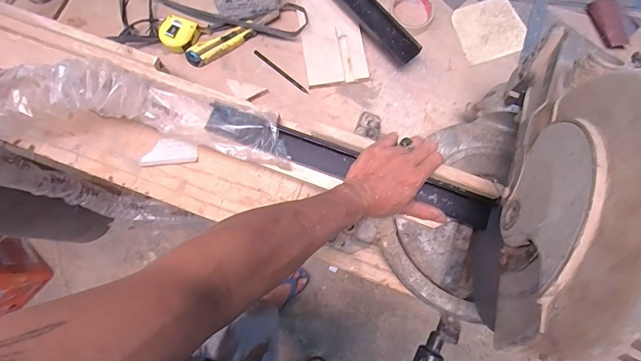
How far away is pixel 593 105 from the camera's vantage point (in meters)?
0.320

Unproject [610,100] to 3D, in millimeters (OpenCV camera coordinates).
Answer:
(248, -69, 296)

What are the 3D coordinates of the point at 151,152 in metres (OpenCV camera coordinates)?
(-0.307, -0.051, 0.629)

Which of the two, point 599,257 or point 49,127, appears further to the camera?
point 49,127

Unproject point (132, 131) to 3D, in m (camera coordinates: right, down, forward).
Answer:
(-0.346, -0.090, 0.635)

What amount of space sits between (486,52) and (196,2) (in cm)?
59.4

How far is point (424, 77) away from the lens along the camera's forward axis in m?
0.667

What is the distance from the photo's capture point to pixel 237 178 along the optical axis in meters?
0.620

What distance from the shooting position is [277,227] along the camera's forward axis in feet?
1.091

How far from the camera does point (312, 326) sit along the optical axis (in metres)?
1.274

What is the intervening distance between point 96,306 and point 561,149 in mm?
380

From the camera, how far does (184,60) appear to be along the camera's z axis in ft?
2.207

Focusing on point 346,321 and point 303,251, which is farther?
point 346,321

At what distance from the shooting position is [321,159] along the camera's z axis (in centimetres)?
51.5

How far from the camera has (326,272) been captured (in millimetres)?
1349

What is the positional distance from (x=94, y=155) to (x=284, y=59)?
395mm

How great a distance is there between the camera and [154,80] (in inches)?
20.86

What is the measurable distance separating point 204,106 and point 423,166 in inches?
13.00

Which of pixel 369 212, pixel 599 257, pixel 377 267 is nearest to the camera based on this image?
pixel 599 257

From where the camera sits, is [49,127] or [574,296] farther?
[49,127]

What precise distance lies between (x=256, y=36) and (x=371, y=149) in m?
0.361

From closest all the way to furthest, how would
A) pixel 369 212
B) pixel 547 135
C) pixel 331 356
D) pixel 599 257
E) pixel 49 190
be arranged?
pixel 599 257
pixel 547 135
pixel 369 212
pixel 49 190
pixel 331 356

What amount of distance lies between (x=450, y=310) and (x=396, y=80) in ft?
1.369
